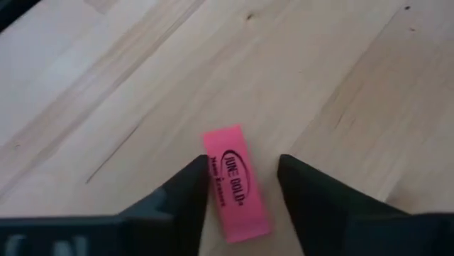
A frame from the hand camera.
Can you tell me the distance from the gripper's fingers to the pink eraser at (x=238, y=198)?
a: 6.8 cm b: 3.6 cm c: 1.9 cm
c: 1.9 cm
